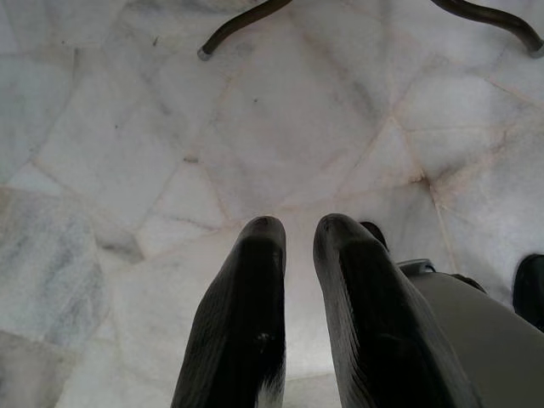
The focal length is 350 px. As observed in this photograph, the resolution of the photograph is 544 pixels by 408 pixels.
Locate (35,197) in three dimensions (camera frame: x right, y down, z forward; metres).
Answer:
(-0.572, -0.018, 0.817)

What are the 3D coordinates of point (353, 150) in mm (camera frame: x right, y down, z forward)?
(150, -105, 671)

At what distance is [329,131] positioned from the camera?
2.237ft

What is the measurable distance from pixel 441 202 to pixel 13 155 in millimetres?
984

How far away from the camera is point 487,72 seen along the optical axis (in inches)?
25.19

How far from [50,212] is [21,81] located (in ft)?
1.160

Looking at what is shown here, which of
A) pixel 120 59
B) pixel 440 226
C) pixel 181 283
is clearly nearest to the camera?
pixel 440 226

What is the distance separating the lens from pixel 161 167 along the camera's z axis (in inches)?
29.47

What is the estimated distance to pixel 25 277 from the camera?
80.0 centimetres

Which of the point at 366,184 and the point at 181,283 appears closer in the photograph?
the point at 366,184

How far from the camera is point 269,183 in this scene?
699mm

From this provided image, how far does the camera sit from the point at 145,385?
735 millimetres

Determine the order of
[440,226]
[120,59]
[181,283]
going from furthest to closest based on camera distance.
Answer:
[120,59]
[181,283]
[440,226]

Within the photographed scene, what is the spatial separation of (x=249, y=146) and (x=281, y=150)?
2.69 inches

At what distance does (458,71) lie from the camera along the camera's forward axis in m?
0.648

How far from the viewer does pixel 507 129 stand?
0.627 metres

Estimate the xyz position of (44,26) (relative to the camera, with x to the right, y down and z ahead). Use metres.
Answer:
(-0.580, -0.449, 0.862)

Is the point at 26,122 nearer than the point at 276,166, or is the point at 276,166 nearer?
the point at 276,166

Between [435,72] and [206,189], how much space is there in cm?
50.4

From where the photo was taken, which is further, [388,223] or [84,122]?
[84,122]

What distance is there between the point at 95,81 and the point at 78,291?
495mm

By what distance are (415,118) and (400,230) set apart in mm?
215

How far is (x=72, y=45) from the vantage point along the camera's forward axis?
0.845m
